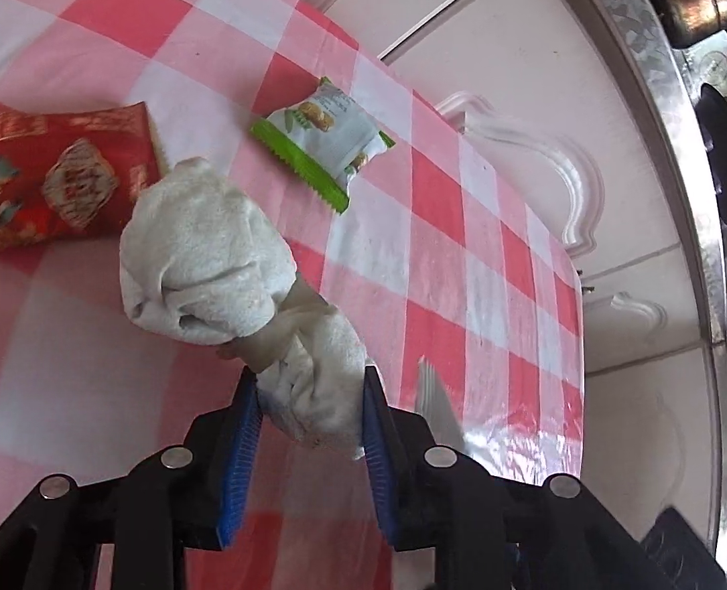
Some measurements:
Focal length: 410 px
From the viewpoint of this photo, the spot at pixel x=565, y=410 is 0.340 m away.
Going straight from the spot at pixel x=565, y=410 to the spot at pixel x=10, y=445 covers 0.394 m.
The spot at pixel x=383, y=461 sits 0.084 m from the camera.
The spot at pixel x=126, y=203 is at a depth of 0.118 m.
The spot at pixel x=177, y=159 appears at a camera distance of 0.147 m.
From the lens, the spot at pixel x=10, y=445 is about 0.083 m away.
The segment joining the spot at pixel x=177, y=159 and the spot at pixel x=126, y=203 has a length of 0.039 m.
